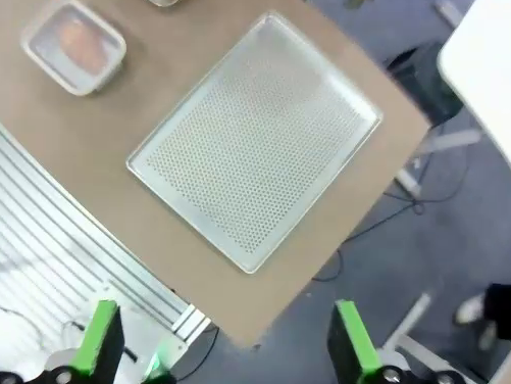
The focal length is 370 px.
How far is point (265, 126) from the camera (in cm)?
66.6
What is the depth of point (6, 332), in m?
0.771
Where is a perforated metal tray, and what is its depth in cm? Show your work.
Location: (256, 138)
Edges: (196, 85), (319, 196)
Apparent span = √((319 - 196)² + (196 - 85)²) = 166 px
Real span ≈ 30.6 cm
Depth = focal length · real span / apparent span = 370 · 30.6 / 166 = 68.2 cm
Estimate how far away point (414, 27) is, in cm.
160.7
